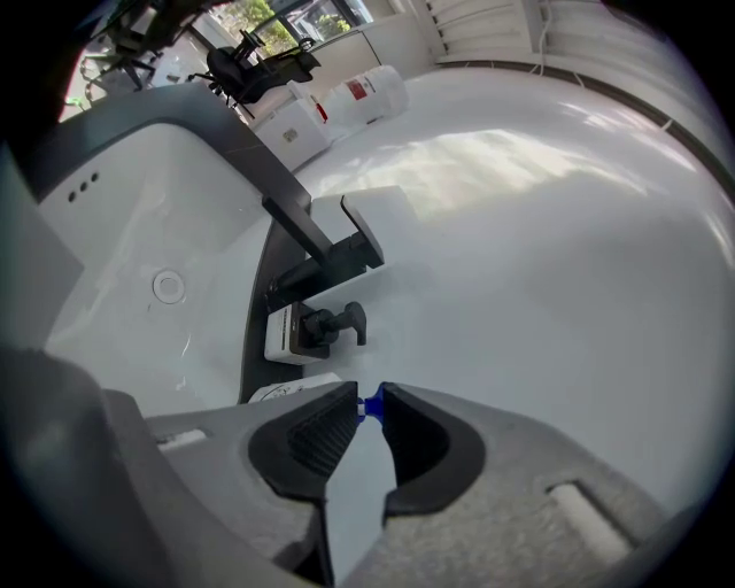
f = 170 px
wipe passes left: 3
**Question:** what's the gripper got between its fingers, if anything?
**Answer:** Something small and blue

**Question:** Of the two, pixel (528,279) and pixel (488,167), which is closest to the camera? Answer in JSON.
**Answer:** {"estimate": "pixel (528,279)"}

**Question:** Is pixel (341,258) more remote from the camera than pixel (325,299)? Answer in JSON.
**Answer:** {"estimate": false}

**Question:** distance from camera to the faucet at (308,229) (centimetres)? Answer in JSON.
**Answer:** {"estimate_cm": 20.0}

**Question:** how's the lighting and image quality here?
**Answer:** It's lit by daylight with bright glare on the white surface, and there's strong fisheye distortion with dark corners.

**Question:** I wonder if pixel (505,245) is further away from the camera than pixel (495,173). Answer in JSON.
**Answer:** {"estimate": false}

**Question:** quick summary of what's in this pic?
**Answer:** A fisheye view over a gripper's jaws shows a white sink with a dark rim, a black faucet and a pump dispenser beside a glossy white surface.

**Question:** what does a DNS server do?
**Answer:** Translates domain names into IP addresses

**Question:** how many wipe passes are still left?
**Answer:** There are 3 wipe passes left.

